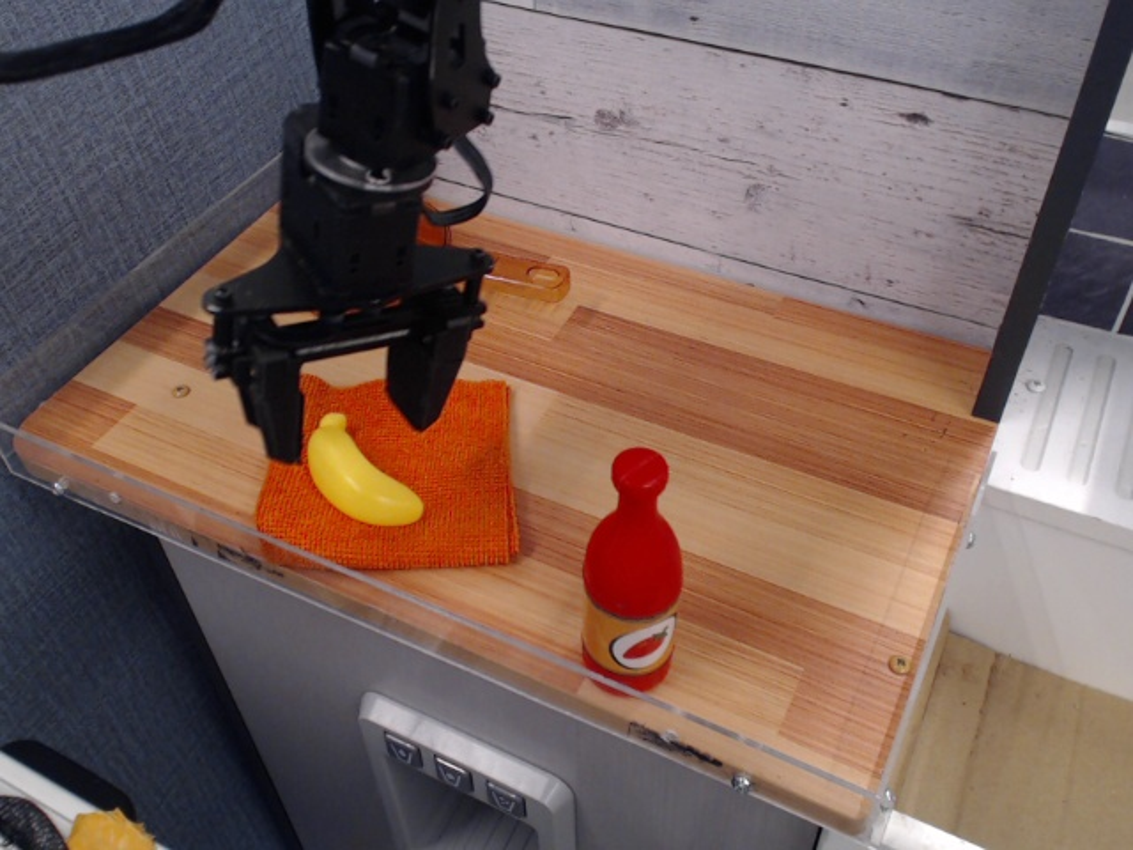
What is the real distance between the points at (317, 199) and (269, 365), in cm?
5.4
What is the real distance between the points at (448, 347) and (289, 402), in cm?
6.0
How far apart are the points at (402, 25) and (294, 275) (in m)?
0.085
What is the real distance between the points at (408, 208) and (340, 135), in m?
0.031
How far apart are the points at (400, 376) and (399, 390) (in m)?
0.007
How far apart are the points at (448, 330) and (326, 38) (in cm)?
10.8
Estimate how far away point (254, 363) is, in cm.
34.2
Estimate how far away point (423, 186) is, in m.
0.325
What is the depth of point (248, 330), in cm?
33.9
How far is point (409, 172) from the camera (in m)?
0.322
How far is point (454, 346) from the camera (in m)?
0.382
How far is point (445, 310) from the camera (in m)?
0.376
